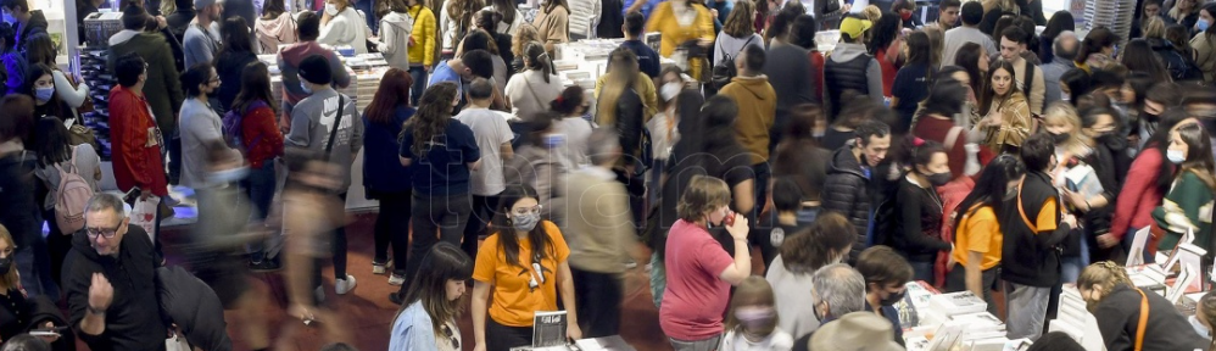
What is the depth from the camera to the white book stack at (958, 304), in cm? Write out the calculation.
Edge pixels: (931, 308), (986, 302)
Physical size across the view ≈ 23.1 cm
Size in pixels = √((986 − 931)² + (308 − 302)²) = 55 px
Focal length ≈ 1310 px
Depth = focal length × physical size / size in pixels = 1310 × 23.1 / 55 = 550.2 cm
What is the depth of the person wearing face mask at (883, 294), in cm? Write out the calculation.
Edge pixels: (904, 258), (895, 341)
Physical size across the view ≈ 29.6 cm
Size in pixels = √((904 − 895)² + (341 − 258)²) = 83 px
Depth = focal length × physical size / size in pixels = 1310 × 29.6 / 83 = 467.2 cm
